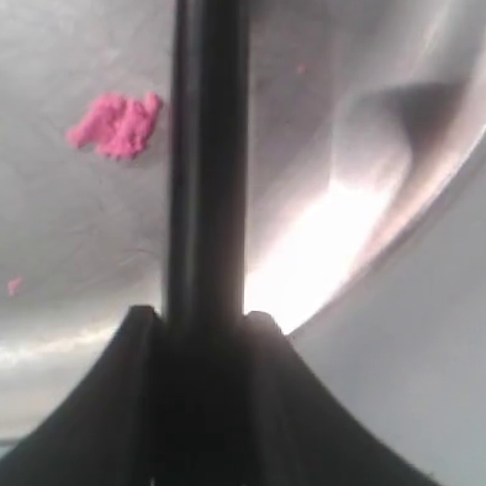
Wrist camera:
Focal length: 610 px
- Pretend the robot grabs the pink dough located at (119,125) and brings it to the steel plate located at (390,63). Does the gripper carry it left or right in the frame?
- right
- Check this for me: is the pink dough located at (119,125) wider than 1.1 inches?
- no
